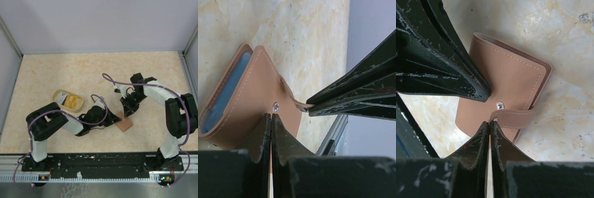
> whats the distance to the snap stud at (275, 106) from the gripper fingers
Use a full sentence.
The Euclidean distance from the gripper fingertips to the snap stud at (275, 106) is 0.5 in.
